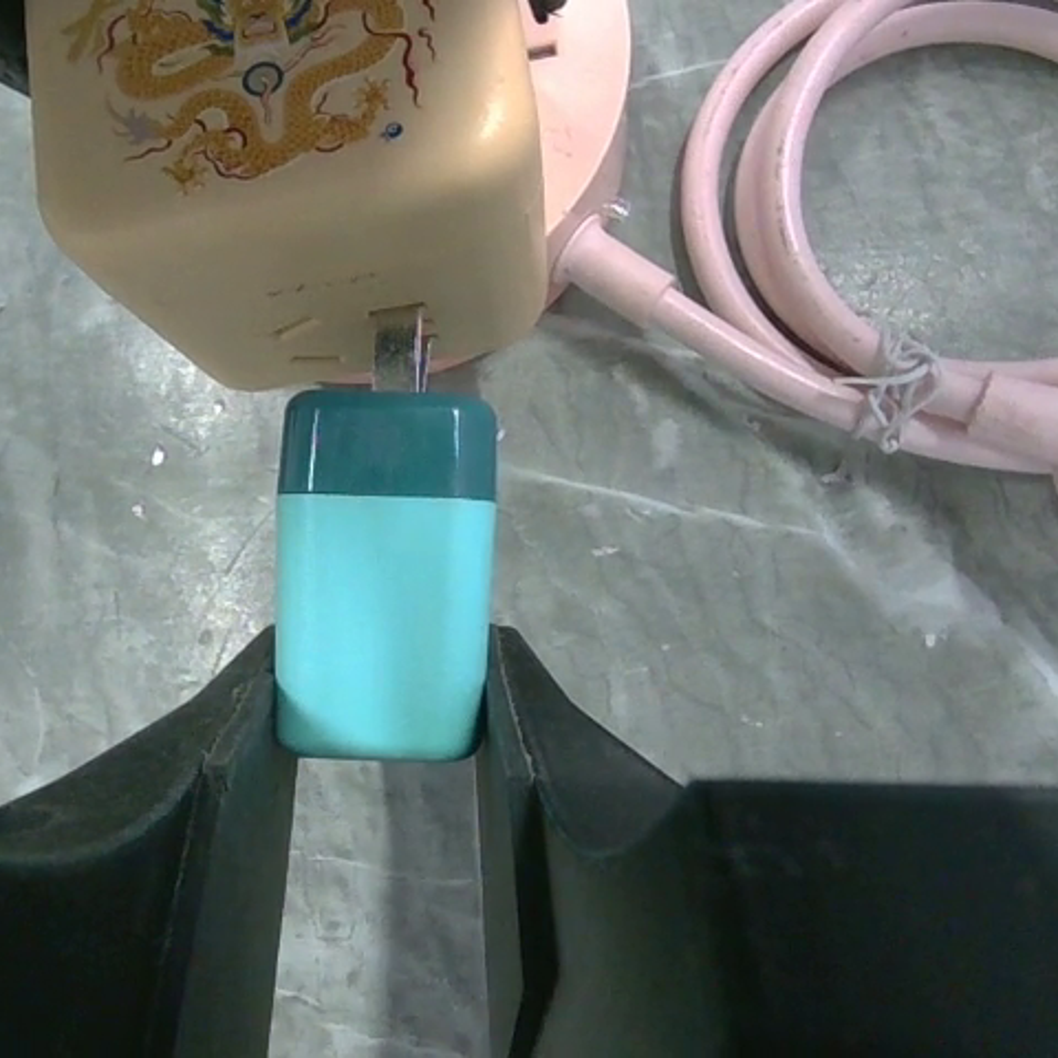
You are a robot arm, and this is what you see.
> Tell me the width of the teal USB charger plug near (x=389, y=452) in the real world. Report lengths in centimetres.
2.6 cm
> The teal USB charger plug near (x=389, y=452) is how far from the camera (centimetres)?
11.6 cm
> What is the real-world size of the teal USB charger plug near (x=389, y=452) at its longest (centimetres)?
4.4 cm
